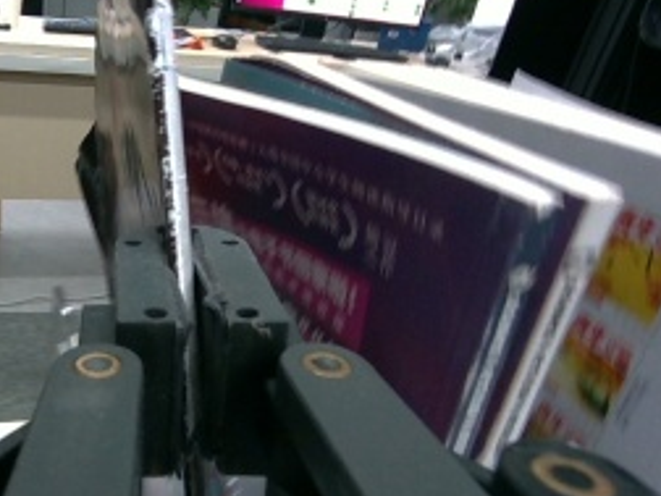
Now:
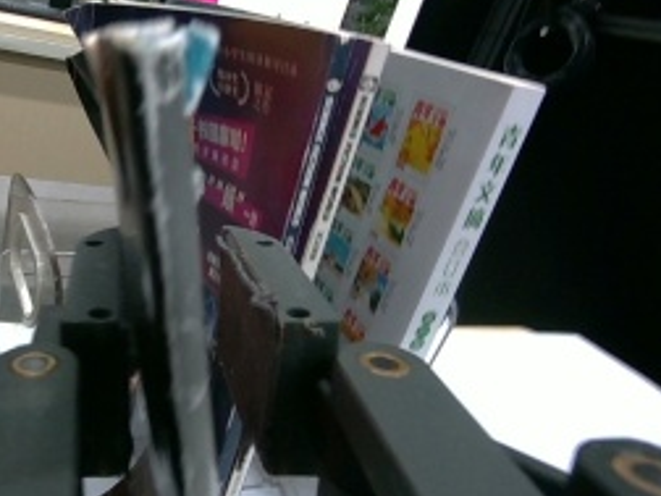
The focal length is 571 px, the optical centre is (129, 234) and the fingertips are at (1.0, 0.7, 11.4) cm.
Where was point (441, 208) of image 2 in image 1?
out of view
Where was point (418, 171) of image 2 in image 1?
[631, 316]
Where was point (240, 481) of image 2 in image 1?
out of view
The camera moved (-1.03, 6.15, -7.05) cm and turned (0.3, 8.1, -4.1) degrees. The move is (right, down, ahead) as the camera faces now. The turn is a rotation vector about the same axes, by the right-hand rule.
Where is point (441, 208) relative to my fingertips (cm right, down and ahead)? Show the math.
Same point in image 1: out of view, so can't triangulate
Depth by eye ≈ 23.6 cm
Right of the camera = (x - centre x) × depth / focal length = (441 - 129) × 23.6 / 571 = 12.9 cm
Down from the camera = (y - centre y) × depth / focal length = (208 - 234) × 23.6 / 571 = -1.1 cm
Offset = (right, down, depth) - fingertips = (12.9, -1.1, 23.6) - (1.0, 0.7, 11.4) = (11.9, -1.8, 12.2) cm
Is that point where the fingertips would close? no
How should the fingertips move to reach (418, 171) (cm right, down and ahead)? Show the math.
Same point in image 1: (631, 316)
Lens distortion: small
Corrected for the turn = (631, 316) rotated by (-0.3, -8.1, 4.1) degrees = (497, 340)
Disparity in y = 340 - 171 = 169 px
Pixels from centre = 340 - 234 = 106 px
Depth = (focal length × move down - pixels from centre × move ahead) / disparity = (571 × 6.15 - 106 × (-7.05)) / 169 = (3511.65 - (-747.3)) / 169 = 4258.95 / 169 = 25.2 cm
Right of the camera = (x - centre x) × depth / focal length = (418 - 129) × 25.2 / 571 = 12.8 cm
Down from the camera = (y - centre y) × depth / focal length = (171 - 234) × 25.2 / 571 = -2.8 cm
Offset = (right, down, depth) - fingertips = (12.8, -2.8, 25.2) - (1.0, 0.7, 11.4) = (11.8, -3.5, 13.8) cm
Is that point where the fingertips would close? no
